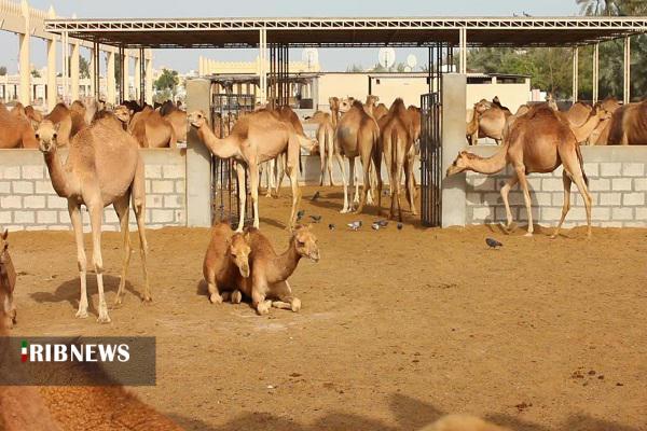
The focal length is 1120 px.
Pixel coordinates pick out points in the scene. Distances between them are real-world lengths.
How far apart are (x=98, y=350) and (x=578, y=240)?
9.86 metres

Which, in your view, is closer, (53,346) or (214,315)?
(53,346)

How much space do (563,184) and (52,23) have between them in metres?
18.4

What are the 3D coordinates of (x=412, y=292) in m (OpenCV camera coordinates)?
(0.88, 0.77, 11.15)

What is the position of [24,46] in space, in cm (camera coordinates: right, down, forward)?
(-1061, -598, 3981)

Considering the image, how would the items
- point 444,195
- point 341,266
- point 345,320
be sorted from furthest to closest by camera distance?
point 444,195, point 341,266, point 345,320

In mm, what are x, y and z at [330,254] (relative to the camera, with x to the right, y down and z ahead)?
(86, 481, 13719)

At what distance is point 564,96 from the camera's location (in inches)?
2879

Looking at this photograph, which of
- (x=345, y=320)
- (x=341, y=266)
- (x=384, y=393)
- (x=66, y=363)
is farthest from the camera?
(x=341, y=266)

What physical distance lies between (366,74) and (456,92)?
36.9 m

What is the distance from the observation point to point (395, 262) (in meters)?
13.1

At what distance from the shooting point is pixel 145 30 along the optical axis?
30375mm

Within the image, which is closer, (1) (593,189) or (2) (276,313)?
(2) (276,313)

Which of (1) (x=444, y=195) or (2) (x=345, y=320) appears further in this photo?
(1) (x=444, y=195)

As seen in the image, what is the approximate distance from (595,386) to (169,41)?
101 feet

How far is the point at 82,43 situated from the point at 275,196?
2452 centimetres

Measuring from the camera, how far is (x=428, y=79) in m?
35.7

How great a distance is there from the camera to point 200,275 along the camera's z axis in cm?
1217

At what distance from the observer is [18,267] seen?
12.9 m

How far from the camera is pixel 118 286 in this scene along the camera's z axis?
11.6 metres

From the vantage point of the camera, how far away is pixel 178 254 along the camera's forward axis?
1382cm

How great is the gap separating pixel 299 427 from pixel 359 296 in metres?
4.28

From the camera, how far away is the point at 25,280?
11.9m
